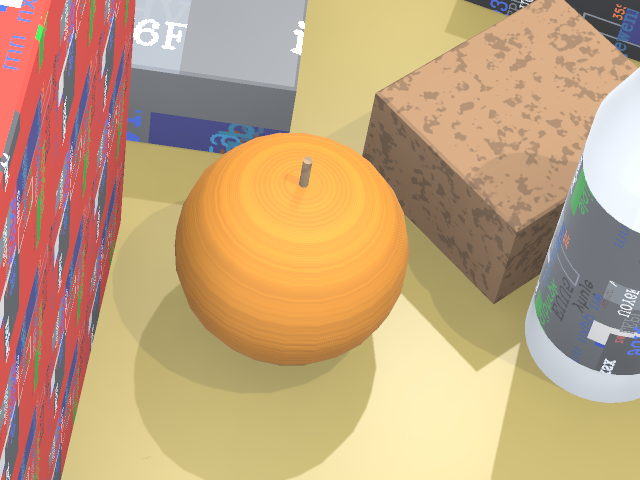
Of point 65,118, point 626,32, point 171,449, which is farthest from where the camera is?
point 626,32

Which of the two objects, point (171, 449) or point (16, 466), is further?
point (171, 449)

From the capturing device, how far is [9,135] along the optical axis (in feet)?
1.179

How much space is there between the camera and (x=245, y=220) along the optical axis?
1.848 feet

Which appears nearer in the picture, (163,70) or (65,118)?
(65,118)

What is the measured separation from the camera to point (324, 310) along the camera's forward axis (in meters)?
0.565

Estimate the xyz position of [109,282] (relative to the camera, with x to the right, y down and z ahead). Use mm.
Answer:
(-60, 12, 614)

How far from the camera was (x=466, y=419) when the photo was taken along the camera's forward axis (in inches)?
23.64

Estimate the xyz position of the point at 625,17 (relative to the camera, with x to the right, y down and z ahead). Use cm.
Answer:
(9.6, -7.0, 67.4)

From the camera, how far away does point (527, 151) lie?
612 mm

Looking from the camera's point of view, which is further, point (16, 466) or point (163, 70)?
point (163, 70)

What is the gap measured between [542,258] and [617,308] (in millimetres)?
55

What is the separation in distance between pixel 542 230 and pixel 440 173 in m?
0.033

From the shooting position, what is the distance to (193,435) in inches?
23.12

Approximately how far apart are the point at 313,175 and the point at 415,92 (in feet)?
0.209

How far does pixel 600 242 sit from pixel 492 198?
0.050 metres

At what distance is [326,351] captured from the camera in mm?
577

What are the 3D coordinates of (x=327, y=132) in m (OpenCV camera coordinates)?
(0.002, -0.033, 0.656)

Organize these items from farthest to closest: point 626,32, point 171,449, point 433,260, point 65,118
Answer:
point 626,32
point 433,260
point 171,449
point 65,118

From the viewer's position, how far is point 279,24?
2.073 ft

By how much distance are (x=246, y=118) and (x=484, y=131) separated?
7.1 centimetres

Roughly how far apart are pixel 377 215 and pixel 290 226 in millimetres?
26

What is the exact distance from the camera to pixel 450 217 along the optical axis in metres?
0.619
